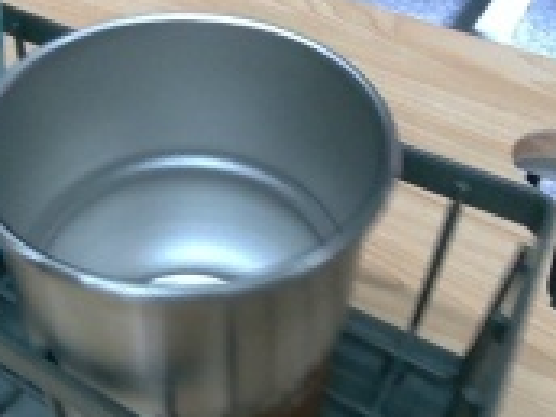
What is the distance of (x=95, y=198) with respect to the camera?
0.606 feet

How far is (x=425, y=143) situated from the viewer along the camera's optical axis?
0.33 meters

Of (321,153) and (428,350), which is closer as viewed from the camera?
(321,153)

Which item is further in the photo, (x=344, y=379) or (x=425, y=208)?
(x=425, y=208)

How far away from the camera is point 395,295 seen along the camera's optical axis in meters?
0.27

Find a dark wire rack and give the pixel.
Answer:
[418, 405]

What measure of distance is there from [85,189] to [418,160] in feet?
0.28

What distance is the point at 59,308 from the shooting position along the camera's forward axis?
11.6 centimetres

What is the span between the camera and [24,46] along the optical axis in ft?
0.68

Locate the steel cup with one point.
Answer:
[195,231]

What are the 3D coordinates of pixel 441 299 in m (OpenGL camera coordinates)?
(0.059, -0.033, -0.270)

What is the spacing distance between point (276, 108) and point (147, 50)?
0.04m

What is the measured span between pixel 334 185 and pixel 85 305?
0.08 m

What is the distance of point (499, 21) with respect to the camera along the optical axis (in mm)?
1531

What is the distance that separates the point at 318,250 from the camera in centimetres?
11.4

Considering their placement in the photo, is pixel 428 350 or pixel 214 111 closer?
pixel 214 111

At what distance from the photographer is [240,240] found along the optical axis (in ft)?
0.63

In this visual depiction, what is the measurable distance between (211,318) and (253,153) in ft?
0.27

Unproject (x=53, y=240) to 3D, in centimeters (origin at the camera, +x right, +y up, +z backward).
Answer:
(-5.8, -0.8, -17.9)
